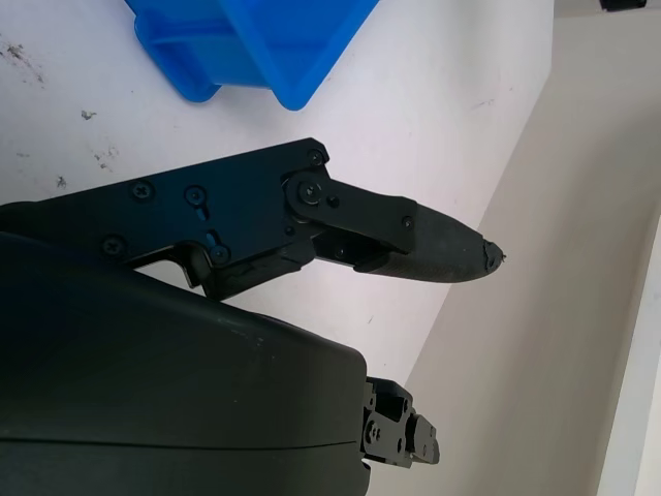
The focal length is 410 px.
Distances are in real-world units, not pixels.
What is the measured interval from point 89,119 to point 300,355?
154mm

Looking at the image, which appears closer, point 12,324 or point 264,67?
point 12,324

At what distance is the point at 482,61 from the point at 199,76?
1.307ft

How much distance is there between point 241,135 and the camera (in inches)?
9.13

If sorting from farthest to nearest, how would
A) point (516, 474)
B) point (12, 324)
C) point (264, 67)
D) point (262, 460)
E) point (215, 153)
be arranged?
point (516, 474) → point (215, 153) → point (264, 67) → point (262, 460) → point (12, 324)

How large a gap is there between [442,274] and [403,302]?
386 mm

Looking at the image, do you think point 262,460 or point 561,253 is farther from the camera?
point 561,253

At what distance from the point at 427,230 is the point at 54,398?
0.080 metres

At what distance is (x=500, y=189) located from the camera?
0.648 metres

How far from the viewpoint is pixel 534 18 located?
59.0 centimetres

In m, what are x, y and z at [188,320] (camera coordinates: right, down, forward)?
(-0.023, 0.011, 0.061)

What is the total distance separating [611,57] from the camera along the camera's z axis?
27.10 inches

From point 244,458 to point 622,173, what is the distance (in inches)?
28.23

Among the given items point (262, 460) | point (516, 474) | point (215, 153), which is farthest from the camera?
point (516, 474)

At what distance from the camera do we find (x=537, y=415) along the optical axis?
0.514 metres

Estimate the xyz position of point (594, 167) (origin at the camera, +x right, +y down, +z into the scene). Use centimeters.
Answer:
(39.6, -12.6, 62.4)

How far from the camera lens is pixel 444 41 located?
1.305 ft

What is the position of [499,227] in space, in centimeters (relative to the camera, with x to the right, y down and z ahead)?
(24.7, -3.3, 62.4)

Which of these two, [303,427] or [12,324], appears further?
[303,427]

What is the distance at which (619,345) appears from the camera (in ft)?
1.705

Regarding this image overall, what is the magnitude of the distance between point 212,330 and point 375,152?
0.305 meters

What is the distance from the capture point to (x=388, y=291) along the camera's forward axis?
44.7 cm

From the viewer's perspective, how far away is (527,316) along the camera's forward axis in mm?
566
